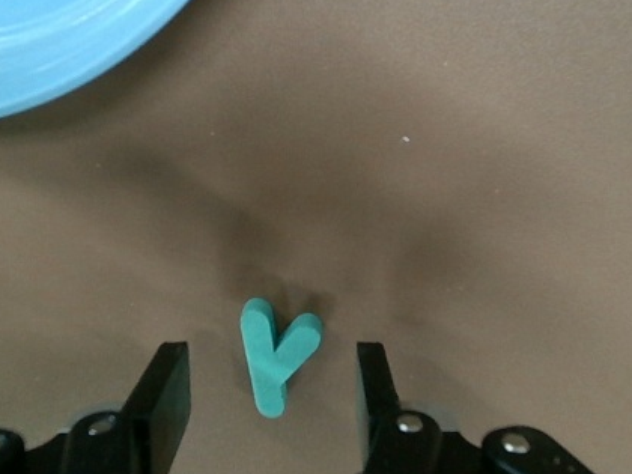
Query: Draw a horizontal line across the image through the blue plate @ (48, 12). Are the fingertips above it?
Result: no
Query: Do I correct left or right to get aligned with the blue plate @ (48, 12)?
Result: left
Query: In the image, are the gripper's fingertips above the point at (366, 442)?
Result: yes
